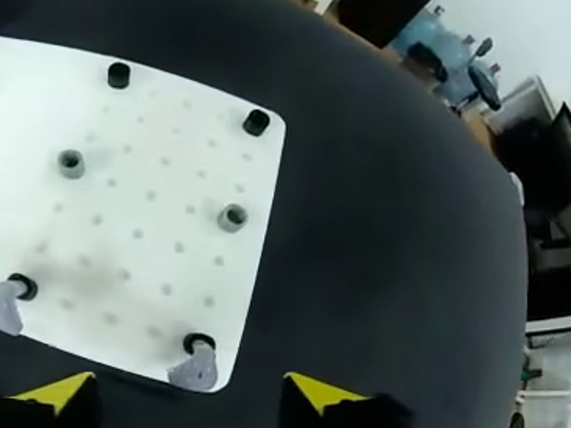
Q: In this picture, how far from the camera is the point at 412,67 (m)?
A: Around 1.663 m.
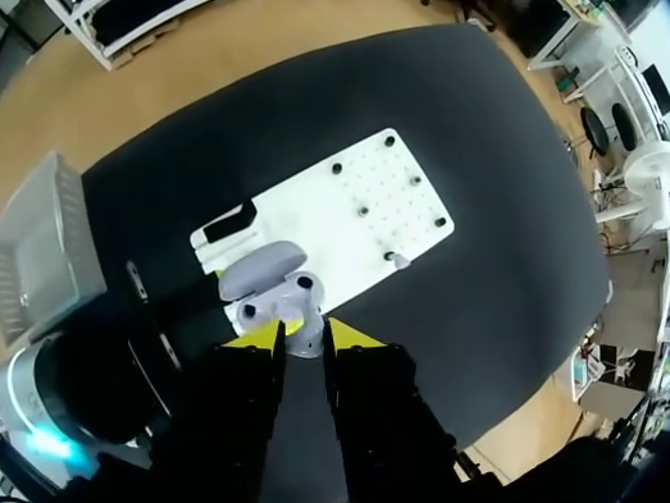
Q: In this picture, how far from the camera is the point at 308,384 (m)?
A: Around 0.303 m.
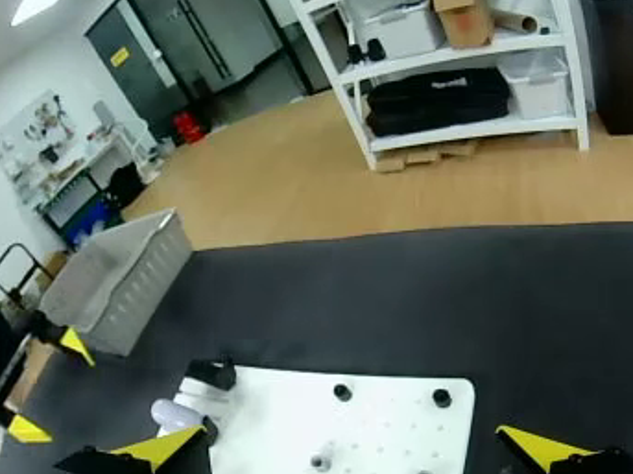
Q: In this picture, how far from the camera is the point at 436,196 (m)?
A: Around 1.721 m.
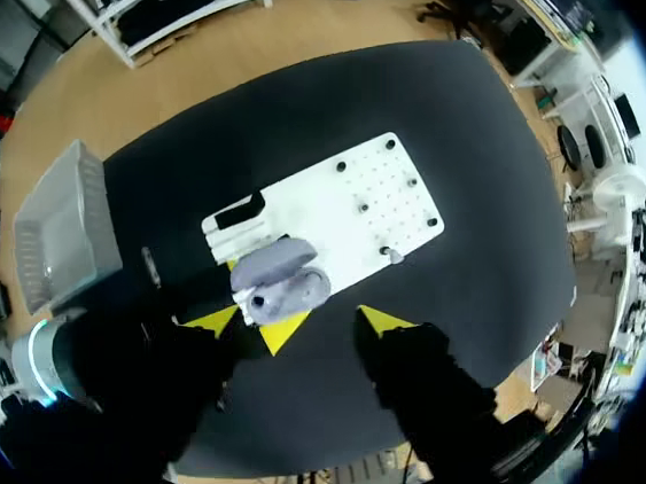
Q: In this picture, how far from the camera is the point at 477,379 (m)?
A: Around 0.319 m.
